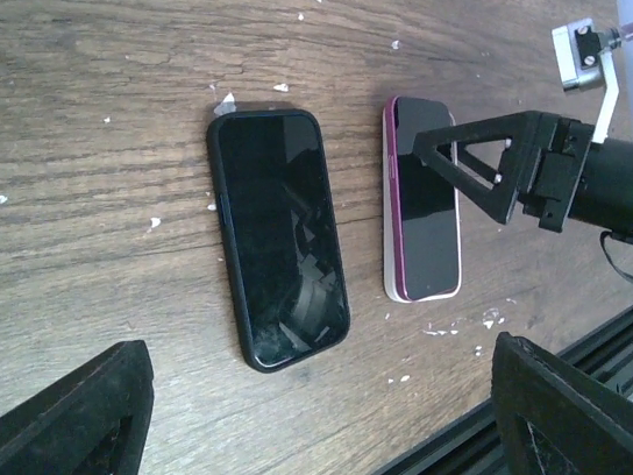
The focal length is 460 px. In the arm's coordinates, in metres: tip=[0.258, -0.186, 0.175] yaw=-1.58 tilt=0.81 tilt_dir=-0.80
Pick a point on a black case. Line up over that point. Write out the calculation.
Black case: at (212, 137)
Spot straight below the gripper: (125, 297)
Error right in the image ≈ 0.041 m
Error up in the image ≈ 0.085 m
Image right, in the arm's axes = (cos(yaw), sin(yaw)) = (cos(-1.58), sin(-1.58)) = (-0.009, -1.000)
Image up, in the arm's axes = (-sin(yaw), cos(yaw)) = (1.000, -0.009)
Move = error right × image right + error up × image up = 0.041 × (-0.009, -1.000) + 0.085 × (1.000, -0.009) = (0.085, -0.042) m
New position = tip + move = (0.258, -0.186) + (0.085, -0.042) = (0.343, -0.228) m
Distance to move = √(0.085² + (-0.042)²) = 0.095 m
Lined up before the move (within 0.02 m)? 0.095 ≥ 0.02, so no
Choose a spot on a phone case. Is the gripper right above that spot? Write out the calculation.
Phone case: at (396, 288)
Spot straight below the gripper: (125, 297)
Error right in the image ≈ 0.180 m
Error up in the image ≈ -0.006 m
Image right, in the arm's axes = (cos(yaw), sin(yaw)) = (cos(-1.58), sin(-1.58)) = (-0.009, -1.000)
Image up, in the arm's axes = (-sin(yaw), cos(yaw)) = (1.000, -0.009)
Move = error right × image right + error up × image up = 0.180 × (-0.009, -1.000) + (-0.006) × (1.000, -0.009) = (-0.008, -0.180) m
New position = tip + move = (0.258, -0.186) + (-0.008, -0.180) = (0.250, -0.366) m
Distance to move = √((-0.008)² + (-0.180)²) = 0.180 m
Lined up (within 0.02 m)? 0.180 ≥ 0.02, so no
